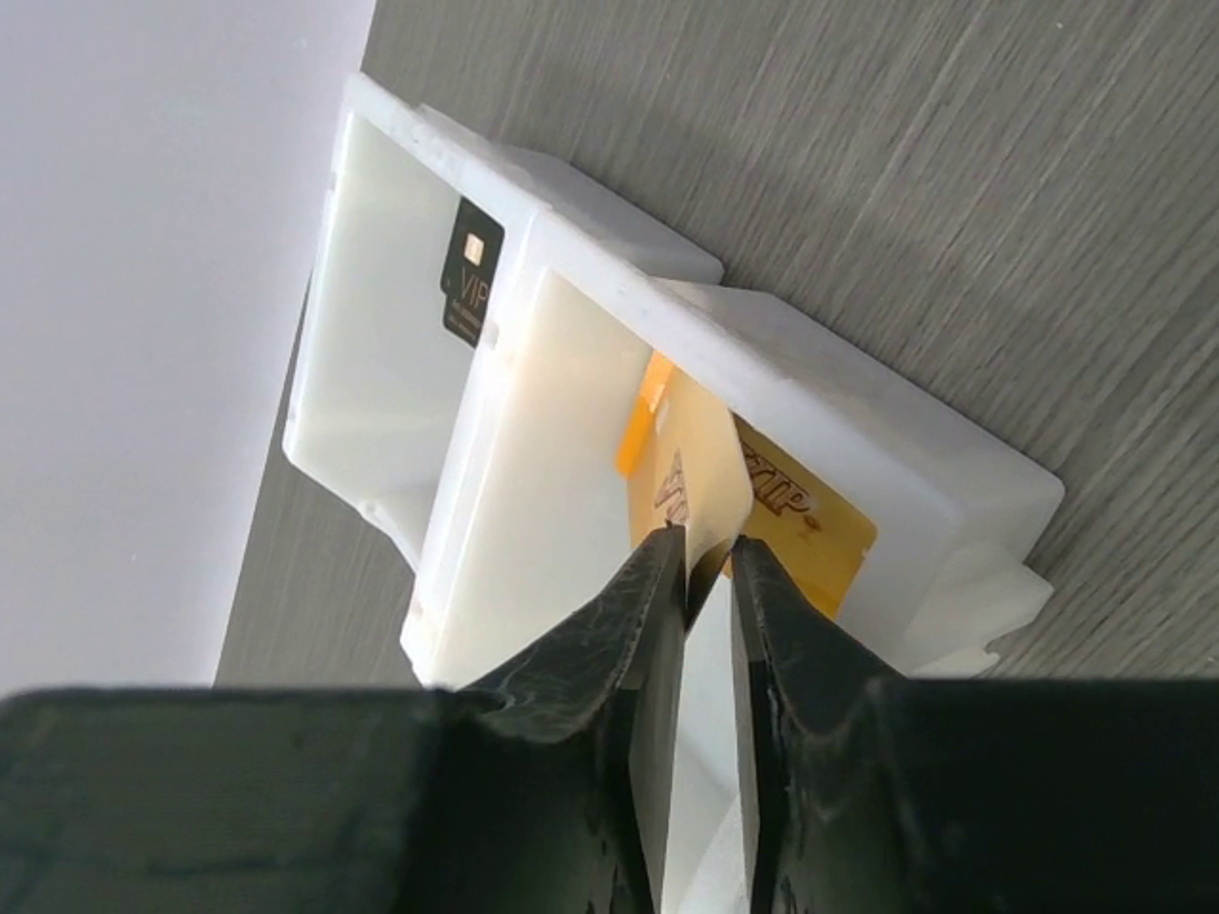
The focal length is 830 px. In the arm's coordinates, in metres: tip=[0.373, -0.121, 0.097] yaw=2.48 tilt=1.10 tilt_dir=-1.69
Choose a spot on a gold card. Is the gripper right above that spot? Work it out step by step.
Gold card: at (810, 518)
Where the gripper would land: (836, 537)
Gap right in the image ≈ -0.008 m
Gap up in the image ≈ 0.004 m
Image right, in the arm's axes = (cos(yaw), sin(yaw)) = (cos(2.48), sin(2.48)) = (-0.789, 0.614)
Image up, in the arm's axes = (-sin(yaw), cos(yaw)) = (-0.614, -0.789)
Move = gap right · image right + gap up · image up = -0.008 · (-0.789, 0.614) + 0.004 · (-0.614, -0.789) = (0.004, -0.008) m
Goal = tip + move = (0.373, -0.121) + (0.004, -0.008) = (0.377, -0.129) m
Distance to move = √(0.004² + (-0.008)²) = 0.009 m
Lined up (within 0.02 m)? 0.009 < 0.02, so yes
